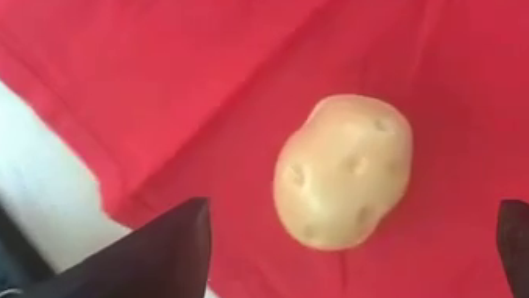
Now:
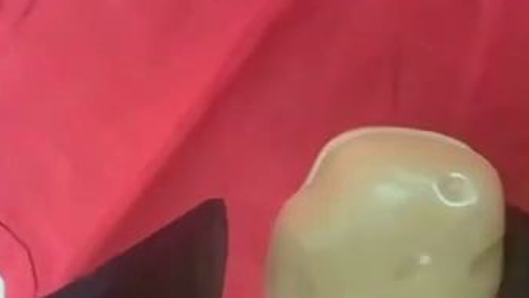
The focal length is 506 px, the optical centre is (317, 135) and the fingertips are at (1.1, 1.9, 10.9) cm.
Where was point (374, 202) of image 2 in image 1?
[338, 130]
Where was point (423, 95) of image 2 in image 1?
[379, 81]
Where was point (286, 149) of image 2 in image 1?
[294, 104]
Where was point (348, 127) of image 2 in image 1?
[331, 94]
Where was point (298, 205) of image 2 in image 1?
[298, 135]
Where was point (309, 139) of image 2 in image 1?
[309, 99]
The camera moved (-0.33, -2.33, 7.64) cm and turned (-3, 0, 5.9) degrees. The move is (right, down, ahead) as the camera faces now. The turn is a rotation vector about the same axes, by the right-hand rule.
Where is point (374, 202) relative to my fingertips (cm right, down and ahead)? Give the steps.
Match in image 1: (338, 130)
Lens distortion: small
Without the rotation = (338, 130) rotated by (3, 0, -5.9) degrees = (336, 101)
Parallax in y = 101 − 202 = -101 px
Pixels from centre = 101 − 135 = -34 px
Depth = (focal length × move down − pixels from centre × move ahead) / parallax = (506 × (-2.33) − (-34) × 7.64) / (-101) = (-1178.98 − (-259.76)) / (-101) = -919.22 / (-101) = 9.1 cm
Right of the camera = (x − centre x) × depth / focal length = (374 − 317) × 9.1 / 506 = 1.0 cm
Down from the camera = (y − centre y) × depth / focal length = (202 − 135) × 9.1 / 506 = 1.2 cm
From the fingertips = (right, down, depth) − fingertips = (1.0, 1.2, 9.1) − (1.1, 1.9, 10.9) = (-0.1, -0.7, -1.8) cm
Would closing now pinch that exact spot? maybe
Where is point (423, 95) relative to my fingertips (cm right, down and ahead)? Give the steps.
Match in image 1: (379, 81)
Lens distortion: small
Without the rotation = (379, 81) rotated by (3, 0, -5.9) degrees = (372, 48)
Parallax in x = 372 − 423 = -51 px
Pixels from centre = 372 − 317 = 55 px
Depth = (focal length × move right − pixels from centre × move ahead) / parallax = (506 × (-0.33) − 55 × 7.64) / (-51) = (-166.98 − 420.2) / (-51) = -587.18 / (-51) = 11.5 cm
Right of the camera = (x − centre x) × depth / focal length = (423 − 317) × 11.5 / 506 = 2.4 cm
Down from the camera = (y − centre y) × depth / focal length = (95 − 135) × 11.5 / 506 = -0.9 cm
From the fingertips = (right, down, depth) − fingertips = (2.4, -0.9, 11.5) − (1.1, 1.9, 10.9) = (1.3, -2.8, 0.6) cm
Would closing now pinch that exact spot? no
